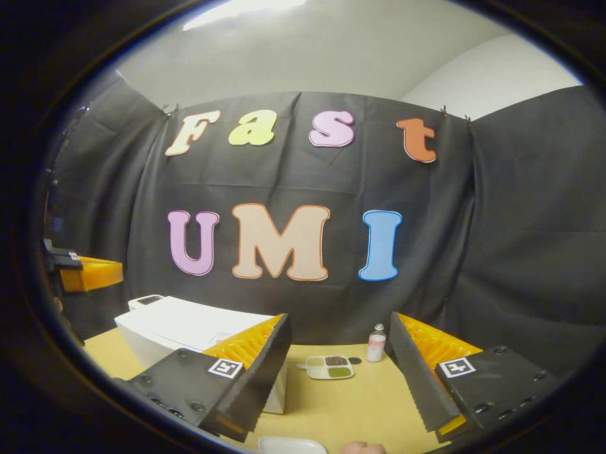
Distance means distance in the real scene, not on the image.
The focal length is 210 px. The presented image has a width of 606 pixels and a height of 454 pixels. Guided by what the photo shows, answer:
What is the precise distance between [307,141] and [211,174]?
0.42 m

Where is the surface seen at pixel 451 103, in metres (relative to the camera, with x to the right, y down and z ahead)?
(0.925, -0.984, 0.835)

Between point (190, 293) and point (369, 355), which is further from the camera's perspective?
point (190, 293)

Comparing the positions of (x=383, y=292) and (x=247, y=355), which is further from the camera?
(x=383, y=292)

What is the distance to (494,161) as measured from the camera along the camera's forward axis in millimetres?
534

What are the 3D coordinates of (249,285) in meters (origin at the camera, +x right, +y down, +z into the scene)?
(-0.208, 0.243, 0.709)

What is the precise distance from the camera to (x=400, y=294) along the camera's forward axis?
70.6 cm

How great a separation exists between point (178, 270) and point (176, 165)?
0.51m

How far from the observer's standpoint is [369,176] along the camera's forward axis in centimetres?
74.1

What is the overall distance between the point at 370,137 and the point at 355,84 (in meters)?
1.38

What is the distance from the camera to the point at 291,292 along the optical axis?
28.55 inches

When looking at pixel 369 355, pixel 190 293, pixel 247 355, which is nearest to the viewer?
pixel 247 355

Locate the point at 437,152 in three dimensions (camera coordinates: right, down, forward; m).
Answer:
(0.600, -0.405, 0.723)

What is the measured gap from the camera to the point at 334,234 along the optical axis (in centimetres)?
73.5

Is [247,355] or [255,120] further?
[255,120]

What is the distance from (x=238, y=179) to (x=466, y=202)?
3.214 feet

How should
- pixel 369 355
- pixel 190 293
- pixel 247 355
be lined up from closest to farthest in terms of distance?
pixel 247 355 → pixel 369 355 → pixel 190 293

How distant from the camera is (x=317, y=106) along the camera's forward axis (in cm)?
77.3

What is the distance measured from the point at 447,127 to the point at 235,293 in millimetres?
1286

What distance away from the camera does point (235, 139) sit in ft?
2.52

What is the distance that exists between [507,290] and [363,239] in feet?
2.02

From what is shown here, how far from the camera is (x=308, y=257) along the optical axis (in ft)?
2.38

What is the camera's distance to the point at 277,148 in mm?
748
